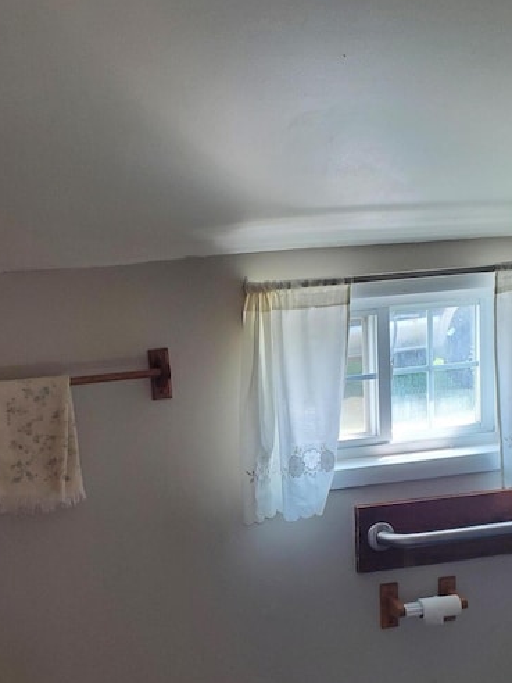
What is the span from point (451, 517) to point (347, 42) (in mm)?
1299

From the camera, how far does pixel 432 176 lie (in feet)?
5.97

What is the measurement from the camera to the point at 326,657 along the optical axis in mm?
2090

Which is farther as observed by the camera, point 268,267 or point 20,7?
point 268,267

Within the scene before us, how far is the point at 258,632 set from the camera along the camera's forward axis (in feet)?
6.67

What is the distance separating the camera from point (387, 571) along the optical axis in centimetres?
211

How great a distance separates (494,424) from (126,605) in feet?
3.72

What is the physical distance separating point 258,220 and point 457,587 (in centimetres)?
117

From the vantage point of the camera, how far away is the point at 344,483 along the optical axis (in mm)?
2067

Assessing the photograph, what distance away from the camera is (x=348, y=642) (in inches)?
82.9

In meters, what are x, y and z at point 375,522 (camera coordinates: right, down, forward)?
(0.32, 0.49, 2.09)

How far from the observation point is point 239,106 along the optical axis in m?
1.48

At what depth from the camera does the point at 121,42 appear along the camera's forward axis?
1300 mm

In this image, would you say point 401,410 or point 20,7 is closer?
point 20,7

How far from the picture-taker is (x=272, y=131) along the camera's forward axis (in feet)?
5.12

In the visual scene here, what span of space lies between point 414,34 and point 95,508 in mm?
1240

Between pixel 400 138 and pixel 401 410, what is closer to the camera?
pixel 400 138

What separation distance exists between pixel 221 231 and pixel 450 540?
1039 mm

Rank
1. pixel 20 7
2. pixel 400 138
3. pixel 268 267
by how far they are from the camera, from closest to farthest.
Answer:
pixel 20 7 < pixel 400 138 < pixel 268 267

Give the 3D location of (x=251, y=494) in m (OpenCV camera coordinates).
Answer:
(-0.01, 0.38, 1.94)

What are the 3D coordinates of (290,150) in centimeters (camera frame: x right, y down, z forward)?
(7, -38, 162)

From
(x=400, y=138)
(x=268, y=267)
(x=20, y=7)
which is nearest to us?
(x=20, y=7)

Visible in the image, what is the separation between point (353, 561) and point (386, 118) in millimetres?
1142
